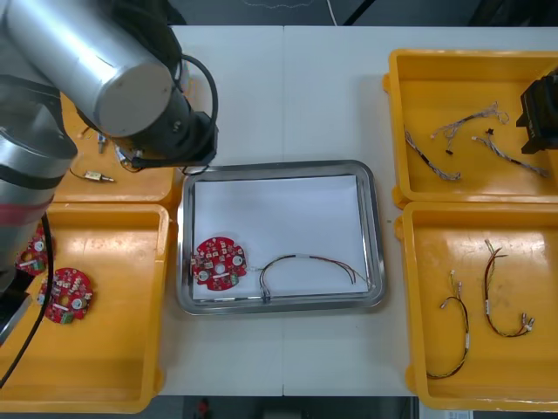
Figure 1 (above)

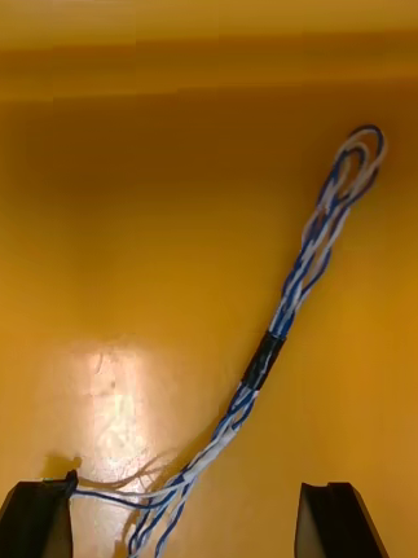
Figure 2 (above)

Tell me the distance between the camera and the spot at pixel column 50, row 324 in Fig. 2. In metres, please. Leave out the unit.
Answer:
0.144
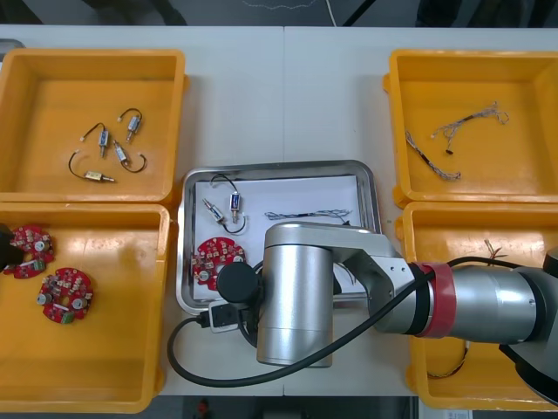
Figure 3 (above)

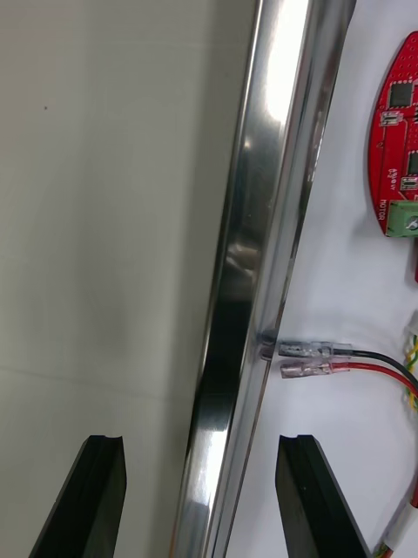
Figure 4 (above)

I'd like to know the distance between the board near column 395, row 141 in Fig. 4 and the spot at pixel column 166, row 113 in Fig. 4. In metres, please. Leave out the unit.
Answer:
0.065
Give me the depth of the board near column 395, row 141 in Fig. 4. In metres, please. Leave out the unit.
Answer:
0.094
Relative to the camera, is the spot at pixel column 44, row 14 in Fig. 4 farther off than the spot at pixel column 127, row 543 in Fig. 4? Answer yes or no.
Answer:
no
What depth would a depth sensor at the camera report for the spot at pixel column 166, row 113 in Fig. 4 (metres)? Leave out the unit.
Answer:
0.098
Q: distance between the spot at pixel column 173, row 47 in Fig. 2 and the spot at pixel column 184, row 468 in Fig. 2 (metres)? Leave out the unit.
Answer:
0.120
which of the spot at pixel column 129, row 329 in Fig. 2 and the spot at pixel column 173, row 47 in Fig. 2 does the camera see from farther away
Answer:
spot at pixel column 129, row 329 in Fig. 2
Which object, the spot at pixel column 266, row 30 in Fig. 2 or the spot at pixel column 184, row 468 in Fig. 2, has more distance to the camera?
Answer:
spot at pixel column 184, row 468 in Fig. 2
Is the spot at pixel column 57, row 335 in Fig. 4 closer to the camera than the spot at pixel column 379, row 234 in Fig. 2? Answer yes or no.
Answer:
yes
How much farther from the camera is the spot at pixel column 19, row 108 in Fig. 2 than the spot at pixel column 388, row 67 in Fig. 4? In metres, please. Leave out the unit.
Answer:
0.036
